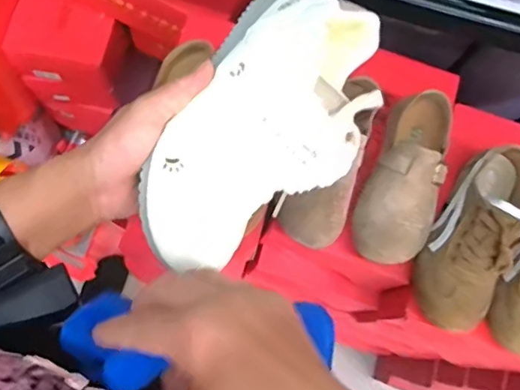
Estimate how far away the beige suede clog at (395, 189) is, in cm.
64.0
